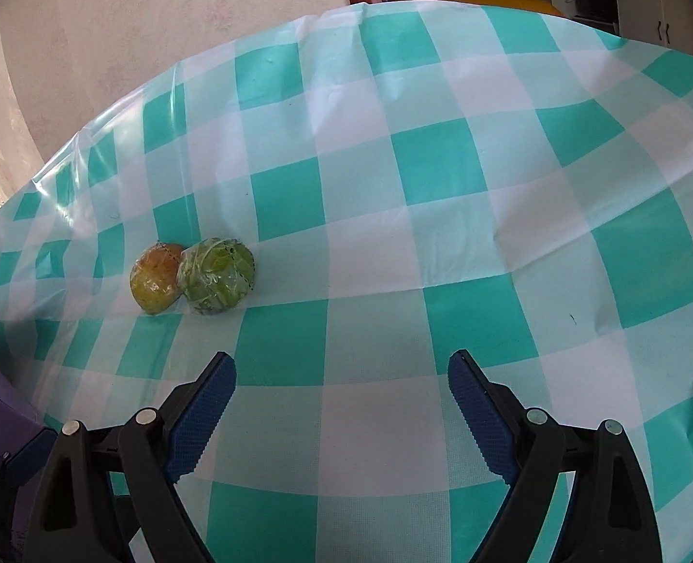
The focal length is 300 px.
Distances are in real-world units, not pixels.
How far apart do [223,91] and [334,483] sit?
0.943ft

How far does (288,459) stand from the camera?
0.123m

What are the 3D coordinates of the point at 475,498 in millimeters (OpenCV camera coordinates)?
(55, 93, 93)

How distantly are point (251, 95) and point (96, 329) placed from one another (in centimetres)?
26.1

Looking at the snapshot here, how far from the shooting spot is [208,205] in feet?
0.751

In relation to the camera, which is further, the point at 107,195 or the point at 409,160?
the point at 107,195

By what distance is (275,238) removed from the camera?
0.219 meters

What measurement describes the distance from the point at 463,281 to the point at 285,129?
17.4 centimetres

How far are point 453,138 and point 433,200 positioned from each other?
49mm

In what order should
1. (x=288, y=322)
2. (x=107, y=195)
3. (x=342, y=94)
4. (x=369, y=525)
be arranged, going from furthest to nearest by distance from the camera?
(x=107, y=195) > (x=342, y=94) > (x=288, y=322) > (x=369, y=525)

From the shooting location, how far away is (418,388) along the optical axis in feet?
0.445

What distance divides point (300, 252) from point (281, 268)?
0.058ft

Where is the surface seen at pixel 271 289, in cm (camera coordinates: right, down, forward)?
(-5.1, 0.6, 19.8)

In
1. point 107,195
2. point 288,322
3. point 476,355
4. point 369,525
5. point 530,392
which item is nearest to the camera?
point 369,525

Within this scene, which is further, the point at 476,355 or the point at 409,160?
the point at 409,160

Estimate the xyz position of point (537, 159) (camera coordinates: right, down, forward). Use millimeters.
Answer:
(131, -83, 161)

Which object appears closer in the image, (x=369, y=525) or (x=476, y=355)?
(x=369, y=525)

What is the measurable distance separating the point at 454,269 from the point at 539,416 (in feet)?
0.387

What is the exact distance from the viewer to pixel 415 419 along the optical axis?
0.125 meters

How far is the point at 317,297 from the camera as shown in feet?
0.610

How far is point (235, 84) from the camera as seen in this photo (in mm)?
200

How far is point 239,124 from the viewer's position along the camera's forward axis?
21.1 centimetres

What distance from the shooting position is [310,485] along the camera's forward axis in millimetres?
112
